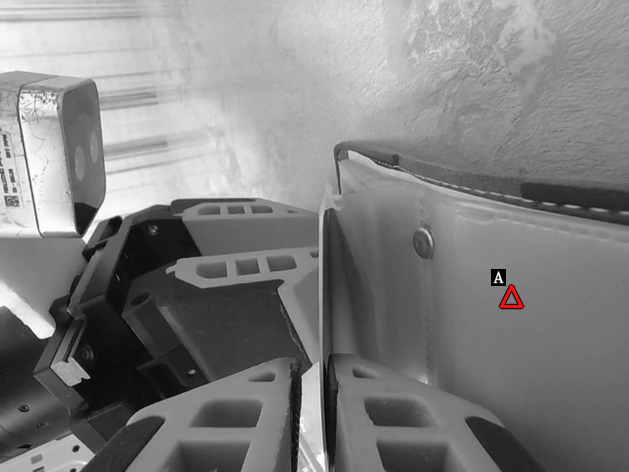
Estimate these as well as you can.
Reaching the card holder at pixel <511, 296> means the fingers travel 3.7 cm to the right, 3.0 cm up and 0.9 cm back.
